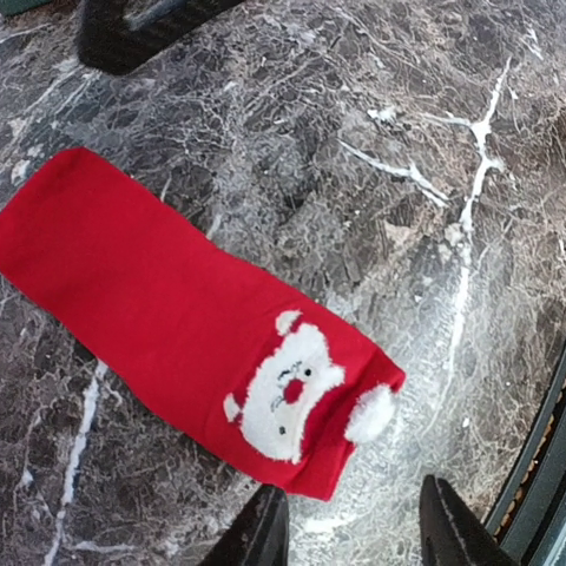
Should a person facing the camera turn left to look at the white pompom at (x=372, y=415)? yes
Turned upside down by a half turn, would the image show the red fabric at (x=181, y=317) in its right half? yes
